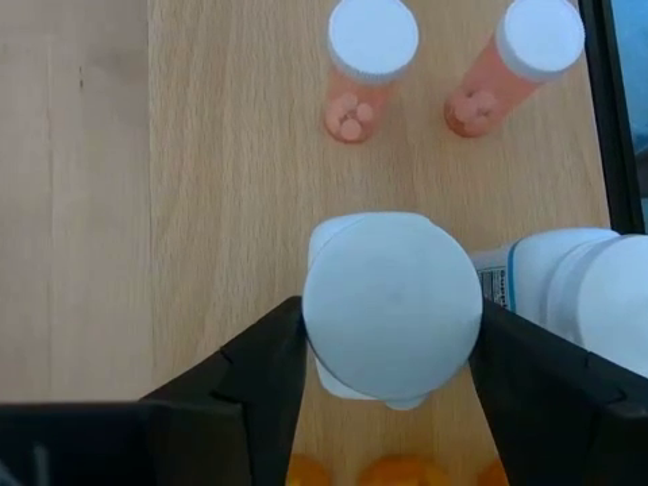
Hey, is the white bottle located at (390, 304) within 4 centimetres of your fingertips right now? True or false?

true

